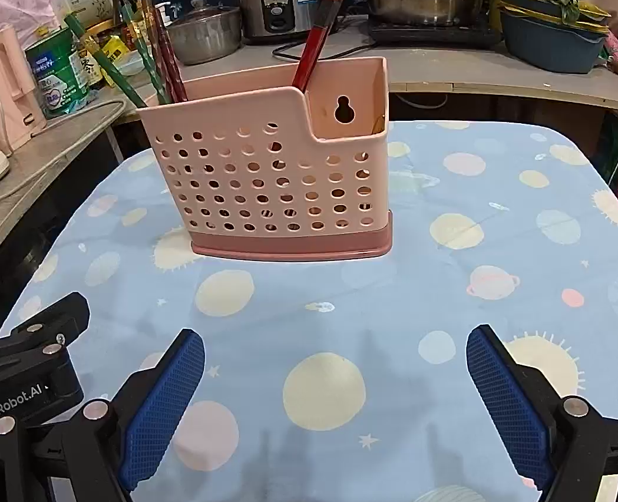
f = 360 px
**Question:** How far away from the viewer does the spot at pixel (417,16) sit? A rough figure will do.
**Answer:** Approximately 0.59 m.

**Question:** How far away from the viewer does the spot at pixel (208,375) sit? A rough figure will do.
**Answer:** Approximately 0.24 m.

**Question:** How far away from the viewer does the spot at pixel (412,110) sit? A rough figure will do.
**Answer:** Approximately 0.55 m.

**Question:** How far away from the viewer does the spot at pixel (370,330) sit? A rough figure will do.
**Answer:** Approximately 0.24 m.

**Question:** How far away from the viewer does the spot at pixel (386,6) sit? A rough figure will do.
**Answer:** Approximately 0.62 m.

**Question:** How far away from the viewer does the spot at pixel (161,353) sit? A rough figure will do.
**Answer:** Approximately 0.26 m.

